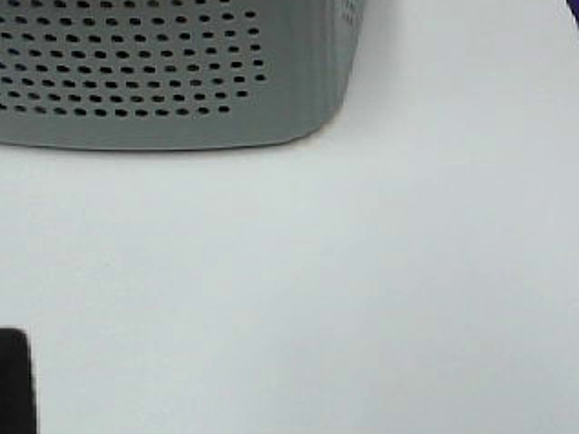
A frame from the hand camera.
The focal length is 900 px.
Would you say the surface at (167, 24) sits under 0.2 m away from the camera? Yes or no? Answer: No
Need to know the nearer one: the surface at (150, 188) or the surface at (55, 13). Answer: The surface at (55, 13)
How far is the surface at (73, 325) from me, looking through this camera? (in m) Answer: 0.429 m
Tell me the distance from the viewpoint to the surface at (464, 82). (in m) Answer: 0.499 m
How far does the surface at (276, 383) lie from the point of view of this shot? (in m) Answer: 0.400 m
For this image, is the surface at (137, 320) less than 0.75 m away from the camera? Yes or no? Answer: Yes
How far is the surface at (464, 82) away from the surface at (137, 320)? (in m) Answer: 0.221 m
